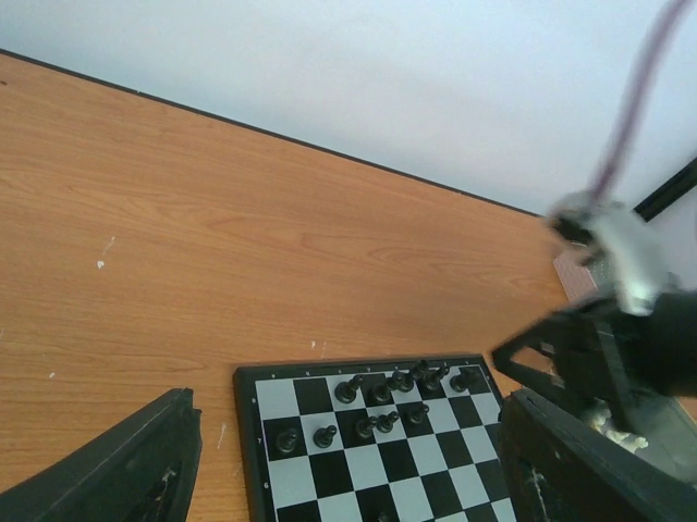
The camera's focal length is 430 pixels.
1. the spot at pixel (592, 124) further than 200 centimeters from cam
No.
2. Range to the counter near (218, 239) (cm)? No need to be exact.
45 centimeters.
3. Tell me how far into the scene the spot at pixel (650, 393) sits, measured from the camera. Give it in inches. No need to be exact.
9 inches.
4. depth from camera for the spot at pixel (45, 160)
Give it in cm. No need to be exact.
42 centimeters.
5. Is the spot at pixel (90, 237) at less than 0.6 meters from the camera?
Yes.
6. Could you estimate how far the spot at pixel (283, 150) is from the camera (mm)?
608 millimeters.
